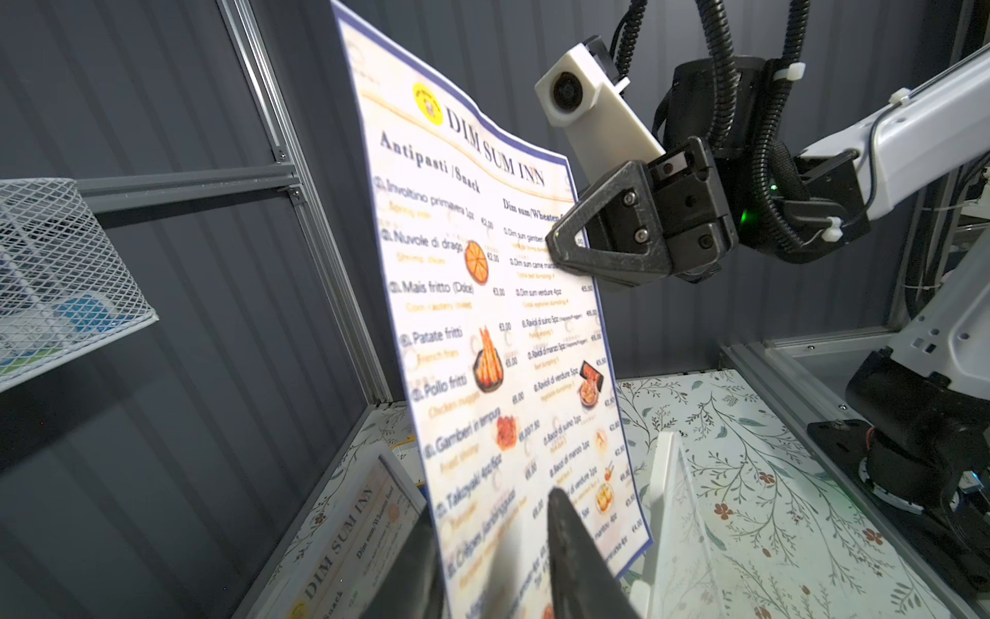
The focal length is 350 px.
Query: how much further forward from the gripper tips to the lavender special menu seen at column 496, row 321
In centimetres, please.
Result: 4.9
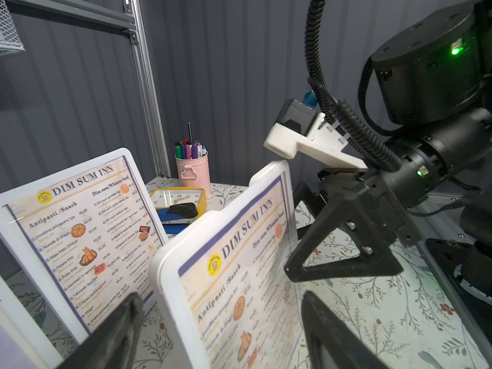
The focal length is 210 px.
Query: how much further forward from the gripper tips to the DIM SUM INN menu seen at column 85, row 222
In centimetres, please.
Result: 14.1
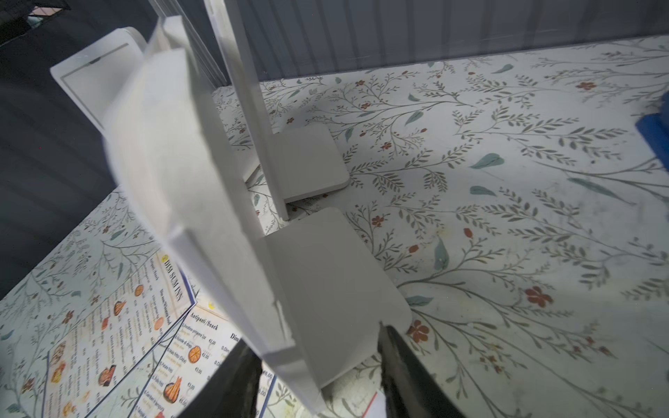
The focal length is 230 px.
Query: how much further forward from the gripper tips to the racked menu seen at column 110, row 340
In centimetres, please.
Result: 12.6
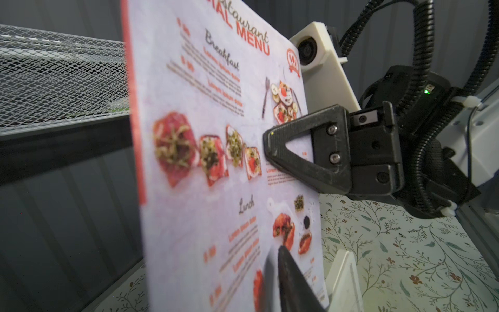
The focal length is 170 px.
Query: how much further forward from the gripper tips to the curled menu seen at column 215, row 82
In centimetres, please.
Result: 2.1
